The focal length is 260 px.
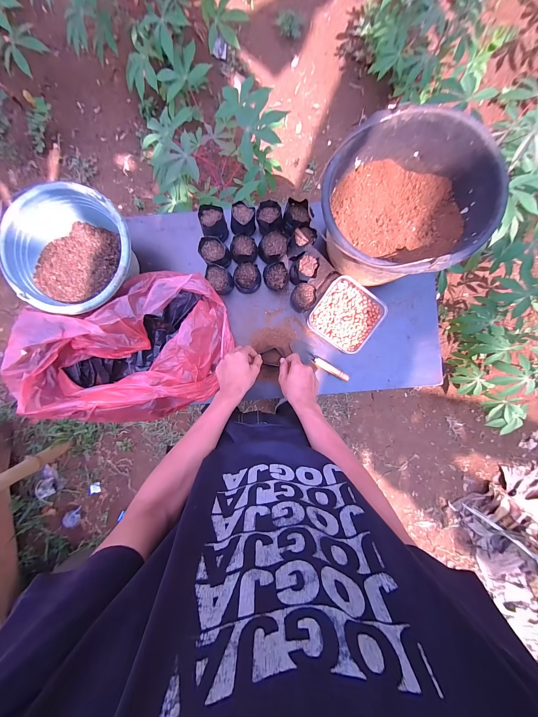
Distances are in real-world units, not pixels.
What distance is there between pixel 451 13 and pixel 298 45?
2.319 feet

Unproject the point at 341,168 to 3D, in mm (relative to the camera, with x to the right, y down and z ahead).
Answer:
(137, -359, 501)

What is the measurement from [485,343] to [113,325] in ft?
4.48

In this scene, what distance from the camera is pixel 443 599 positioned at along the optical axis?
21.9 cm

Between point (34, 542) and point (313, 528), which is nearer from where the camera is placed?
point (313, 528)

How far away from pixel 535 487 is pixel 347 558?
2061 mm

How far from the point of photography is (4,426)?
1.35 m

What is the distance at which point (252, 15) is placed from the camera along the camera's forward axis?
4.412ft

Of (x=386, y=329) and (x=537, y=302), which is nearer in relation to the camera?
(x=386, y=329)

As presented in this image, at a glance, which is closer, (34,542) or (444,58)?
(444,58)

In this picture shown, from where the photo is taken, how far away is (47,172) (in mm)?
1464

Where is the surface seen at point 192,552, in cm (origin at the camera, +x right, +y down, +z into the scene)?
(-7.3, 18.5, 25.1)

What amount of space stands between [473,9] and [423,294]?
1290mm

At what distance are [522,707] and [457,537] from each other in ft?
6.10

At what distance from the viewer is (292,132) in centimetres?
143.2

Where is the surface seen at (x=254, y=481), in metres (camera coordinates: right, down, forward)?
(-0.020, 0.171, 0.366)

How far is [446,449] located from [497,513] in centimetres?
47.1

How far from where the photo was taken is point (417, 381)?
2.290ft

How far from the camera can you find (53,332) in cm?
53.0

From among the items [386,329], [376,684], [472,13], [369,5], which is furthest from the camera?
[369,5]

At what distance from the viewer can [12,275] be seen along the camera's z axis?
54.2 centimetres

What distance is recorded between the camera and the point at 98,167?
1.42 m

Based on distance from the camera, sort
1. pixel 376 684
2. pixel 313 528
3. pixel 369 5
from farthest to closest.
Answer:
pixel 369 5, pixel 313 528, pixel 376 684
